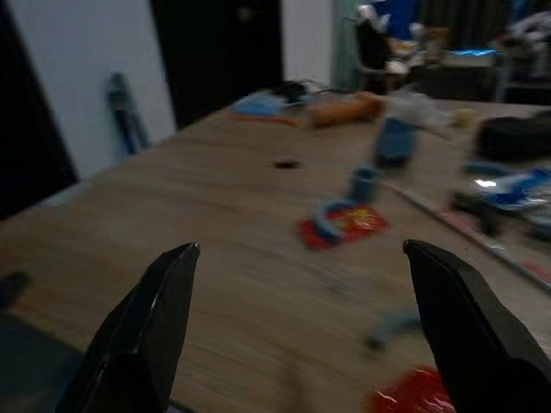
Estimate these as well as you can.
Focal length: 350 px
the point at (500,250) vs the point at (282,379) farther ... point at (500,250)
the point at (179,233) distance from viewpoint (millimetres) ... 384
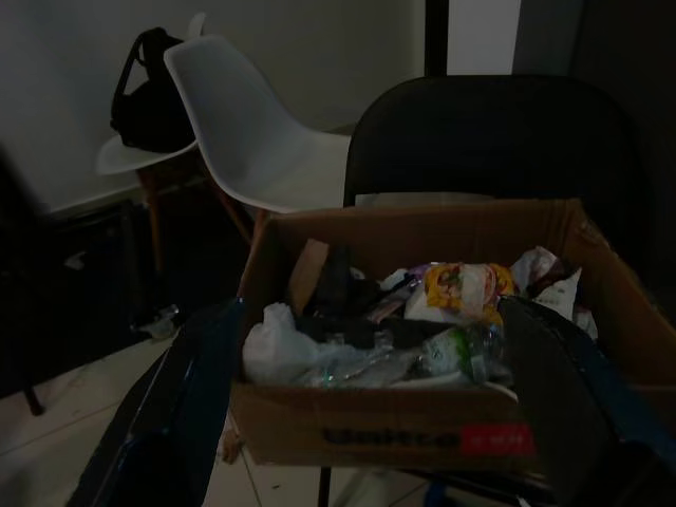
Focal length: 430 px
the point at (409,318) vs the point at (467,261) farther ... point at (467,261)
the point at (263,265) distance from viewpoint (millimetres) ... 576
